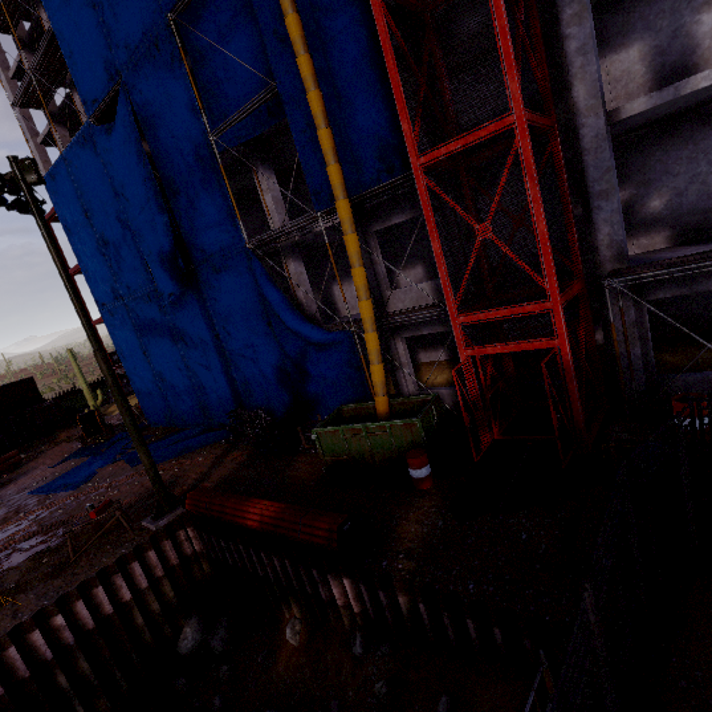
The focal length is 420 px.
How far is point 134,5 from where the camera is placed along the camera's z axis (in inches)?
642

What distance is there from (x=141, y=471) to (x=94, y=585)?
8.39 meters

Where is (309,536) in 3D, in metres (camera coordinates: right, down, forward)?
(-1.04, 4.17, 9.79)

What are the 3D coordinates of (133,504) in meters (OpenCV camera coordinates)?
(-8.29, 5.59, 16.33)

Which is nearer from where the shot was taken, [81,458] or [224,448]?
[224,448]

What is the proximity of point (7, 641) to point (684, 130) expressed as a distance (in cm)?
2265

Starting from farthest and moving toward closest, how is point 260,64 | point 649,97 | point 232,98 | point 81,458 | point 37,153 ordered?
point 37,153 → point 81,458 → point 232,98 → point 260,64 → point 649,97

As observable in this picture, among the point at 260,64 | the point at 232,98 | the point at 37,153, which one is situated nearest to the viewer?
the point at 260,64

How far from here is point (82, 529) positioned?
15466 mm

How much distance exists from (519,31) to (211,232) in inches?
515

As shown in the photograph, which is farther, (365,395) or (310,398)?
(310,398)

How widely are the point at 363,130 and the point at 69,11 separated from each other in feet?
53.0

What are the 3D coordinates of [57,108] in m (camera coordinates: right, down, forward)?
(-17.49, -14.58, 26.44)

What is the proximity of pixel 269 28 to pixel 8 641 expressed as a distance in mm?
17758

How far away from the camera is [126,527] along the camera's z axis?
13.8m

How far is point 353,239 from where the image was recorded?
502 inches

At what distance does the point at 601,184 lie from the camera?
10428mm

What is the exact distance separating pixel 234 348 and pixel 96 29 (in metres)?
13.9

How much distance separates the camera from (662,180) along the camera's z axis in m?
12.8

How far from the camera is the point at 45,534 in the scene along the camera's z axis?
632 inches

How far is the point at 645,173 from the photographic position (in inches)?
512

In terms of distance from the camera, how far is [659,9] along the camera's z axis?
38.3ft

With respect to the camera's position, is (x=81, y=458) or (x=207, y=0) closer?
(x=207, y=0)
